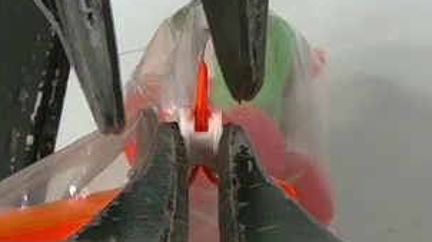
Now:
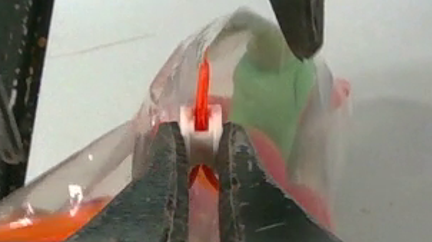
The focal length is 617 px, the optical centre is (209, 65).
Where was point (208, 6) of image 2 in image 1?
hidden
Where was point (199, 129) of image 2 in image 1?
on the gripper
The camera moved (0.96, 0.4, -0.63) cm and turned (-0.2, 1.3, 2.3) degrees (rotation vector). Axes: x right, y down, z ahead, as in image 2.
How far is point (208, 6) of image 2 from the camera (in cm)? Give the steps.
In image 1: hidden, so can't triangulate
Estimated depth ≈ 43.2 cm
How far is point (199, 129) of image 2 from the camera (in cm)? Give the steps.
In image 1: it moves with the camera, so can't triangulate
Estimated depth ≈ 13.5 cm
